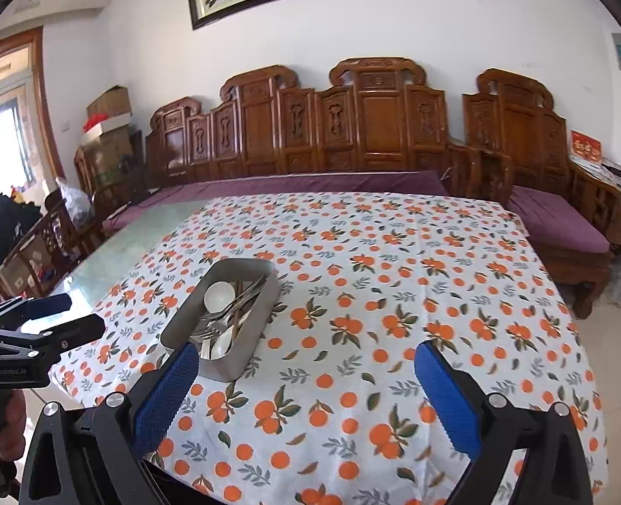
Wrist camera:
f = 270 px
Q1. Find the depth of pixel (308, 322). Measure in millimeters. Reply in plain English.
A1. Seen from the camera, pixel (308, 322) lies at a depth of 390 mm.

Q2. Tell me whether pixel (340, 314) is closer to the camera than pixel (471, 215). Return a boolean.
A2. True

Q3. How much distance separates the camera from pixel (427, 244) (millimeters)? Reply in plain English.
A3. Measured from the camera, pixel (427, 244) is 528 mm away.

